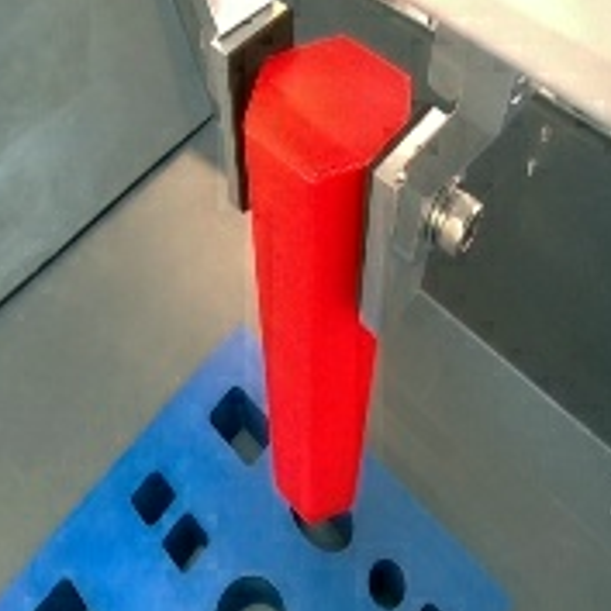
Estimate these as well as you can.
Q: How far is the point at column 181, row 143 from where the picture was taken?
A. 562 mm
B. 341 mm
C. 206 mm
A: A. 562 mm
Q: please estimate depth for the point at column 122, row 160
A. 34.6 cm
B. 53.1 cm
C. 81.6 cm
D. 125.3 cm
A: B. 53.1 cm
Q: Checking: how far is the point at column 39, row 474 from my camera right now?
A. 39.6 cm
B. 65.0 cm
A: A. 39.6 cm
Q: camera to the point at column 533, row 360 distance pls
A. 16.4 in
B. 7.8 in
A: A. 16.4 in
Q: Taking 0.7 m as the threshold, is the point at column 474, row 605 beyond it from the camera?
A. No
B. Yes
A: A. No
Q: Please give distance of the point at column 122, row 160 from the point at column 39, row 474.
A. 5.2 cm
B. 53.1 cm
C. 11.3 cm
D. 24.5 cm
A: D. 24.5 cm
